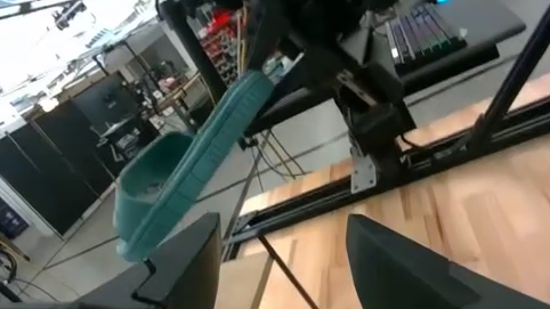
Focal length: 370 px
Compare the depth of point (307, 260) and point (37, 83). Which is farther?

point (37, 83)

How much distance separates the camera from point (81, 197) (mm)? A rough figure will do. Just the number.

4696

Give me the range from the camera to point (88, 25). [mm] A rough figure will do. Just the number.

4619

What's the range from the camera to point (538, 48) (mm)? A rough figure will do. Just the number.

534

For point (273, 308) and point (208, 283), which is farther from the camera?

point (273, 308)

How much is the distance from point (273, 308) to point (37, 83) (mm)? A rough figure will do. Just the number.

5000

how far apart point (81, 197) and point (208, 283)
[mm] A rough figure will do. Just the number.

5294

